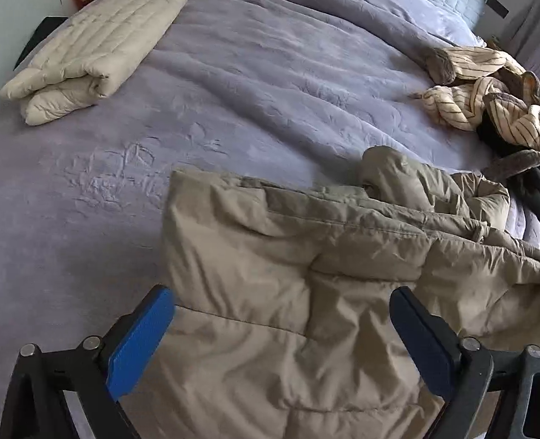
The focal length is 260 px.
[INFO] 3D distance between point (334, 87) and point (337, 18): 373 mm
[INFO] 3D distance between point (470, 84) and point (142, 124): 745 mm
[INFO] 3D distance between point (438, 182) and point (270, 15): 568 mm
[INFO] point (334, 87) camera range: 419 mm
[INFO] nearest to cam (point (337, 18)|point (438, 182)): Point (438, 182)
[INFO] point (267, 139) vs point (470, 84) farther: Point (470, 84)
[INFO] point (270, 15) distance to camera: 529 mm
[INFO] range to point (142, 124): 332 mm
